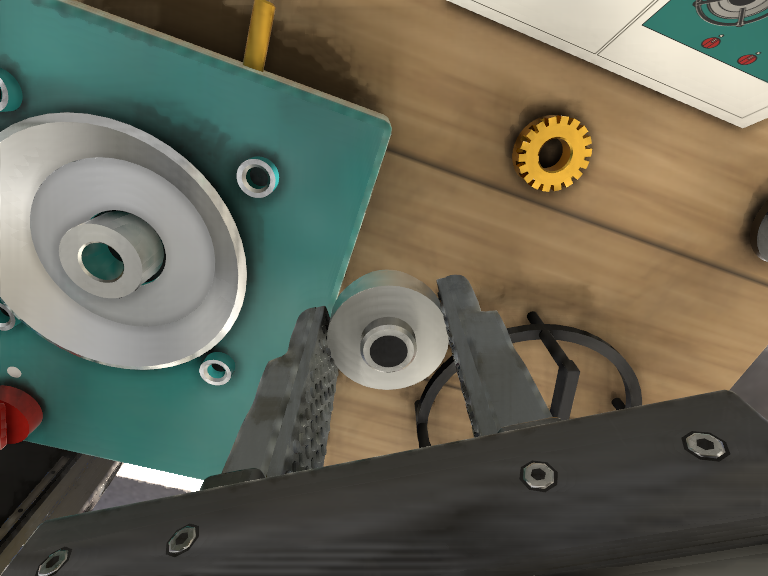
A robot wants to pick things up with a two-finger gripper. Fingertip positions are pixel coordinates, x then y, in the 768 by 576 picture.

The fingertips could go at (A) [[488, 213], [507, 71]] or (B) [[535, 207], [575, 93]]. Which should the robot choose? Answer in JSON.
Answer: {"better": "B", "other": "misses"}

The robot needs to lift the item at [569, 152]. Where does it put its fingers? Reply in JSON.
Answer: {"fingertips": [[524, 201], [573, 98]]}

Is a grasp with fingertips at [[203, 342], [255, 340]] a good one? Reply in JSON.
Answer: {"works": false, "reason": "slips"}

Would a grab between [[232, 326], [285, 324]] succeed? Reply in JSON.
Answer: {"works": false, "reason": "misses"}

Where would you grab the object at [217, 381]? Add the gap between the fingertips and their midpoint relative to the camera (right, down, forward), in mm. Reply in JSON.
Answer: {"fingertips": [[177, 382], [266, 353]], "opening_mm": 60, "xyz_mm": [-97, 48, 251]}

